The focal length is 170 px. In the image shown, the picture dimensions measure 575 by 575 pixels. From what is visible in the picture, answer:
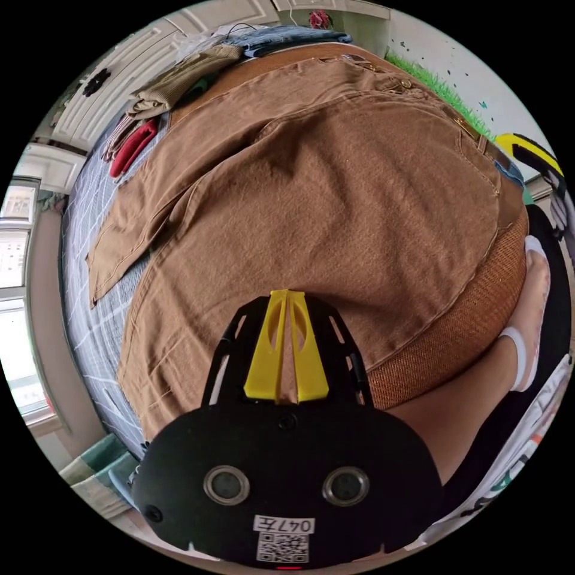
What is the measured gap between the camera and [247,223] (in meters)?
0.421

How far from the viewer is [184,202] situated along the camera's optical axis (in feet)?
1.323

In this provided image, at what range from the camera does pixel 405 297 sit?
333 millimetres

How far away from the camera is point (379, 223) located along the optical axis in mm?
336

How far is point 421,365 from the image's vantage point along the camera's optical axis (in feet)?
1.074

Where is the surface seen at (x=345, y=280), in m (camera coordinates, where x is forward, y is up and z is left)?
(0.371, 0.028, -0.129)

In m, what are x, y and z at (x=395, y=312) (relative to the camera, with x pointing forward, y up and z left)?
(0.341, -0.046, -0.244)

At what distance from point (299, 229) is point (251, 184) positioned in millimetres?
181

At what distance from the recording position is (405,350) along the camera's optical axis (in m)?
0.338

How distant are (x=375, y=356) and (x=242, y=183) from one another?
21.80 inches

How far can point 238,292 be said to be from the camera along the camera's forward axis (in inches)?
17.22

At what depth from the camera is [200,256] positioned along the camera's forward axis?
0.456m

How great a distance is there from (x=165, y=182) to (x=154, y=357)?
0.737 metres

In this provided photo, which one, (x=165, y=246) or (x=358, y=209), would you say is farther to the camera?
(x=165, y=246)

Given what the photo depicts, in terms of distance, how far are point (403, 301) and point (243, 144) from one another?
0.579 metres

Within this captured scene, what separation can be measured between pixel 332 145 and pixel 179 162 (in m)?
0.634

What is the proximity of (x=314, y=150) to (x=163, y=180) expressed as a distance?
66.7 cm

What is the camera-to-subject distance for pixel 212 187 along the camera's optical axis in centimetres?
38.1

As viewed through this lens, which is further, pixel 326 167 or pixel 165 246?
pixel 165 246

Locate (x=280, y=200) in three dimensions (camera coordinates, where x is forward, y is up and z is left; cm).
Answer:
(39.4, 23.5, 2.3)
